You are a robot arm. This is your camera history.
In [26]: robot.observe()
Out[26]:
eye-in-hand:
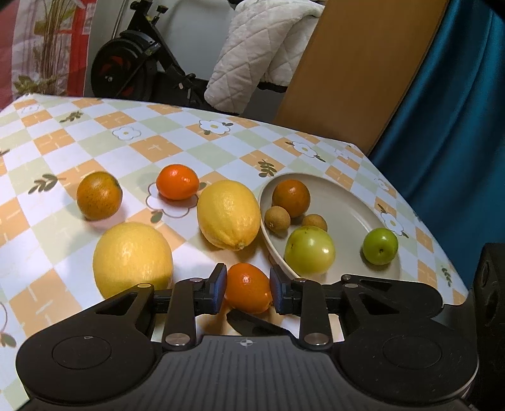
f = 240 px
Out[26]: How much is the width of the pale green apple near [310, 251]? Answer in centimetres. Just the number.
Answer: 4.6
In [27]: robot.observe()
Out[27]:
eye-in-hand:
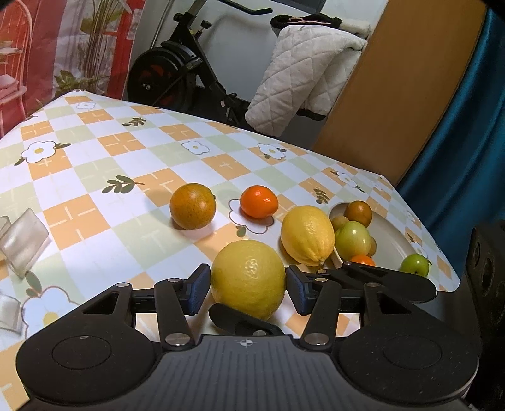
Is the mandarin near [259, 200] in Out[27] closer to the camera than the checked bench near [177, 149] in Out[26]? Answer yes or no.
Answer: Yes
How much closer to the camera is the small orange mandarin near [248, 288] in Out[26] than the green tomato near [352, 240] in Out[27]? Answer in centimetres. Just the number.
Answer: 10.1
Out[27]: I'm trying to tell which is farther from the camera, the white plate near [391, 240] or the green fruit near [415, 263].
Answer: white plate
